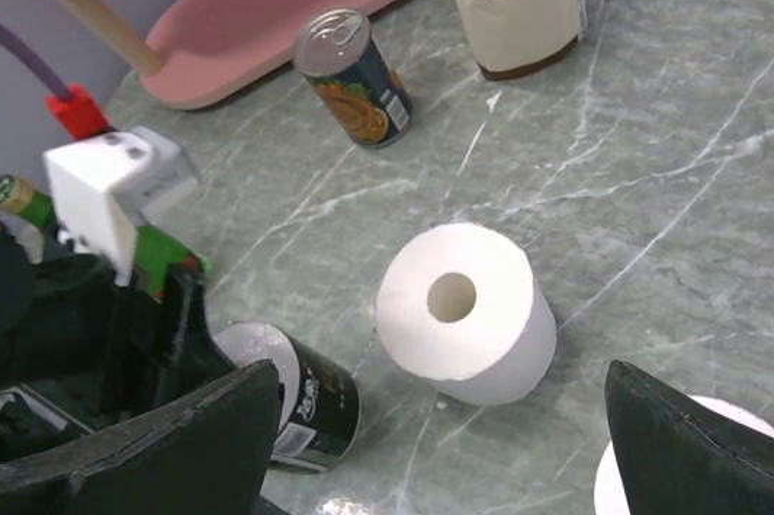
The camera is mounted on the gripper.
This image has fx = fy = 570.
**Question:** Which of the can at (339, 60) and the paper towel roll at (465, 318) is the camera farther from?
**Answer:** The can

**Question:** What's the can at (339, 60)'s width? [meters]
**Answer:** 0.064 meters

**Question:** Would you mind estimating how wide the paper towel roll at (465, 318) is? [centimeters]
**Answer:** 13.9 centimeters

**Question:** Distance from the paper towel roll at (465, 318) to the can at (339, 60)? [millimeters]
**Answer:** 261 millimeters

